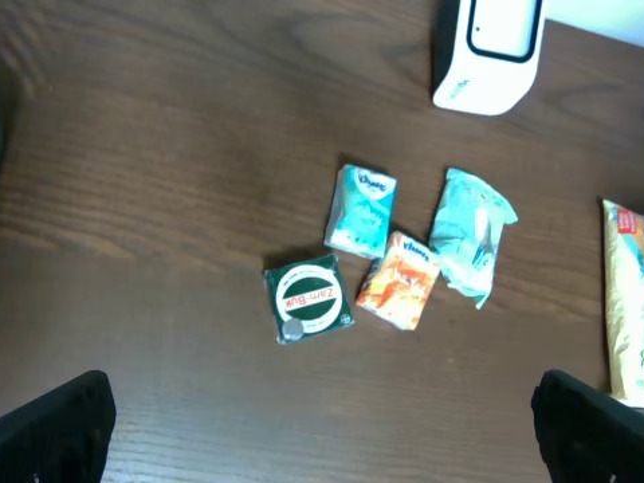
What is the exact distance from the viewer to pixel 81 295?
0.35m

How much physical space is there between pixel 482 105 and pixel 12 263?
1.483 feet

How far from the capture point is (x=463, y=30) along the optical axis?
0.40 meters

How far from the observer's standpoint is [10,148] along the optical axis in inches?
14.02

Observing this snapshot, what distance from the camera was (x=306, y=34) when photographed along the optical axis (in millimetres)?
438

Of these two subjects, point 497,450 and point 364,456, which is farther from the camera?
point 497,450

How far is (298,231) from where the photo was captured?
397 millimetres

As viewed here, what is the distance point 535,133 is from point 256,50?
1.022 ft

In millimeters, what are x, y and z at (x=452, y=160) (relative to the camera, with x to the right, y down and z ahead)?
(134, -83, 448)

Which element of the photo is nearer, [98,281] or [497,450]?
[98,281]

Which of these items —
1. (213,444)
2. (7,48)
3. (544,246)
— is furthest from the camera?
(544,246)

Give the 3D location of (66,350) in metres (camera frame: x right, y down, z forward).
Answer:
(-0.200, 0.085, 0.337)

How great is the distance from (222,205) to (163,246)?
6.1 cm

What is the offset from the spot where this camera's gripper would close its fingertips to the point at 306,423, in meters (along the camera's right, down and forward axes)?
(-0.012, 0.119, 0.271)

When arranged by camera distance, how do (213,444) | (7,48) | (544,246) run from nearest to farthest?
1. (213,444)
2. (7,48)
3. (544,246)

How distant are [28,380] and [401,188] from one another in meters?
0.35

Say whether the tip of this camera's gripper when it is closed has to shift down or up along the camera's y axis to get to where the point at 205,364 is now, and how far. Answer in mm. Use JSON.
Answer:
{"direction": "down", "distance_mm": 67}

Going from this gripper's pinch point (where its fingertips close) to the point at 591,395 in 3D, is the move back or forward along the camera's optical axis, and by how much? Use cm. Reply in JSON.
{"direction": "back", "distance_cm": 1.8}

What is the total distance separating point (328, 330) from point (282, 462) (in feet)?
0.37

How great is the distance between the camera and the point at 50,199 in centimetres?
35.5

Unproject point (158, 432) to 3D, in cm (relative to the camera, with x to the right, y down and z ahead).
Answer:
(-12.8, 15.1, 34.0)

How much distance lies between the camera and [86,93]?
0.38 meters

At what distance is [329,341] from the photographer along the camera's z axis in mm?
384

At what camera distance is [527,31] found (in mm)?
409

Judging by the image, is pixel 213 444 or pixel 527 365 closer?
pixel 213 444

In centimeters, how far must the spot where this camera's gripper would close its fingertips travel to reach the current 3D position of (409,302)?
29.1

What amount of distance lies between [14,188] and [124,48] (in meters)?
0.16
